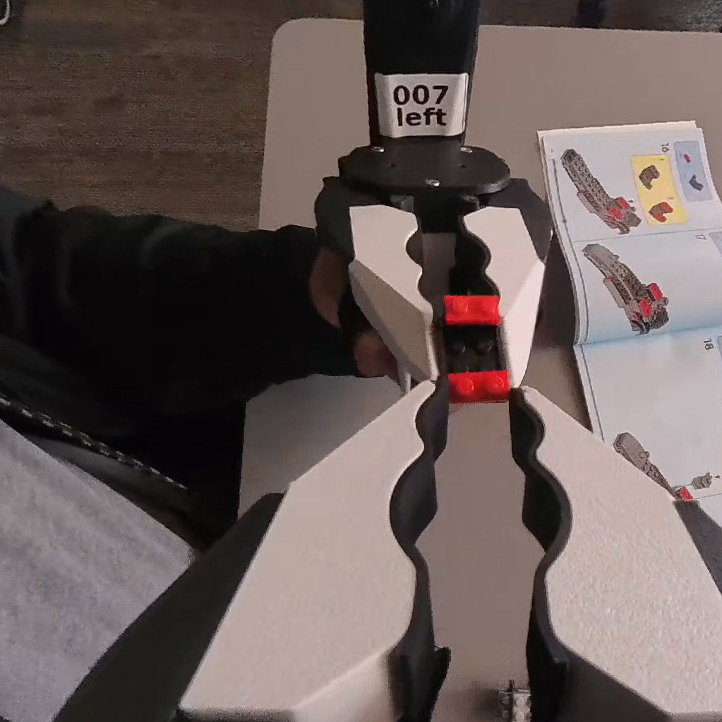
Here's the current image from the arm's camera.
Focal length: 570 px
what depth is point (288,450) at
It's roughly 39.6 cm from the lens.
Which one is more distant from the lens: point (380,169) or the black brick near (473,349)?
Point (380,169) is farther.
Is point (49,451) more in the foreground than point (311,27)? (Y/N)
Y
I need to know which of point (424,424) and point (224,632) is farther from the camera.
Point (424,424) sits farther back.
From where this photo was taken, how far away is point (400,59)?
25.2 cm from the camera.
